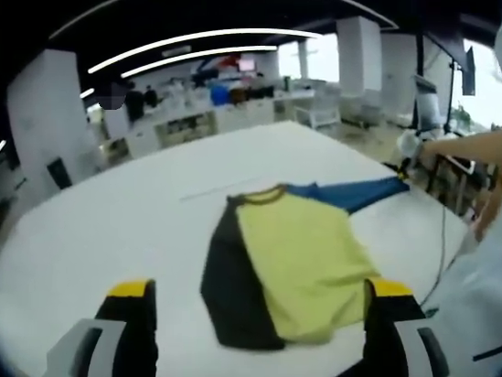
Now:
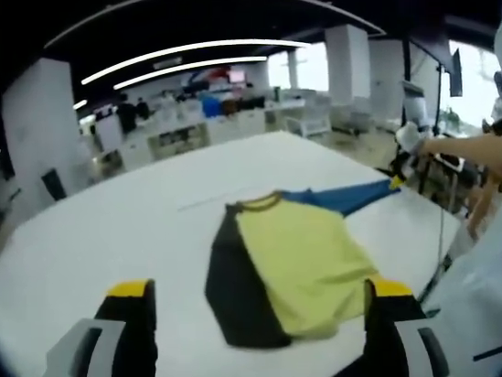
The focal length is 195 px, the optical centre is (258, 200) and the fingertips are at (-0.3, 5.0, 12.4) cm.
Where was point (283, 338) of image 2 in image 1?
[277, 341]
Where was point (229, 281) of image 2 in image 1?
[225, 279]
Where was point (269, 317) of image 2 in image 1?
[265, 318]
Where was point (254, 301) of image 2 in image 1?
[251, 301]
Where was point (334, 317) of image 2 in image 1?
[331, 323]
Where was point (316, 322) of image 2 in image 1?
[312, 328]
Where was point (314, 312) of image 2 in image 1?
[310, 317]
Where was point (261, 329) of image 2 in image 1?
[256, 331]
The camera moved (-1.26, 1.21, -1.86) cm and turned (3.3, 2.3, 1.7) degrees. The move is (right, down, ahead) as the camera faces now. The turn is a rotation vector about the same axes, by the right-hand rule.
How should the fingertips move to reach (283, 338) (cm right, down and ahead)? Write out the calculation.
In image 1: (277, 341)
Lens distortion: too large to triangulate
Depth ≈ 23.6 cm
Right of the camera ≈ 3.7 cm
Down from the camera ≈ 20.6 cm
From the fingertips = (right, down, depth) - fingertips = (3.7, 20.6, 23.6) - (-0.3, 5.0, 12.4) = (4.0, 15.6, 11.2) cm
If I closed now, would that point be between the fingertips? no
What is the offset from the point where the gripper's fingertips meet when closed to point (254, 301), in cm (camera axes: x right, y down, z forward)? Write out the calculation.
In image 1: (251, 301)
Lens distortion: large, but it has little effect on this depth
Corrected for the turn = (251, 301) rotated by (-3.3, -2.3, -1.7) degrees = (246, 316)
Shift in y = 316 - 301 = 15 px
Pixels from centre = 316 - 200 = 116 px
Depth = (focal length × move down - pixels from centre × move ahead) / shift = (195 × 1.21 - 116 × (-1.86)) / 15 = (235.95 - (-215.76)) / 15 = 451.71 / 15 = 30.1 cm
Right of the camera ≈ -0.7 cm
Down from the camera ≈ 17.3 cm
From the fingertips = (right, down, depth) - fingertips = (-0.7, 17.3, 30.1) - (-0.3, 5.0, 12.4) = (-0.4, 12.3, 17.7) cm
If I closed now, would that point be between the fingertips? no
